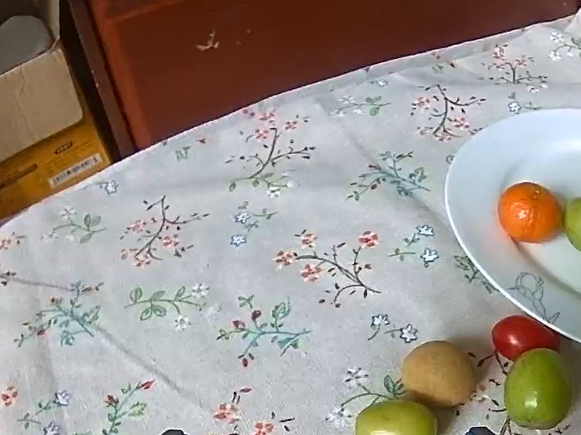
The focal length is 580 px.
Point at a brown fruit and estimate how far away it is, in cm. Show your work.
Position in the image: (438, 374)
Opposite edges: (405, 357), (474, 390)
Size in the image = √((474 - 405)² + (390 - 357)²) = 76 px
Real size ≈ 3.1 cm
Depth = focal length · real size / size in the image = 580 · 3.1 / 76 = 23.7 cm
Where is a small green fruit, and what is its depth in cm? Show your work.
Position in the image: (395, 430)
Opposite edges: (354, 430), (437, 430)
Size in the image = 437 - 354 = 83 px
Real size ≈ 3.2 cm
Depth = focal length · real size / size in the image = 580 · 3.2 / 83 = 22.4 cm
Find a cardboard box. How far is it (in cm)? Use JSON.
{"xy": [20, 132], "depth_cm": 41.6}
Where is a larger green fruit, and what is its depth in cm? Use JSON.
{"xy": [538, 388], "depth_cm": 20.8}
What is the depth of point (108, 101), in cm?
33.4
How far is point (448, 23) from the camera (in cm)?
39.8
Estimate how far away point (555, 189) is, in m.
0.308
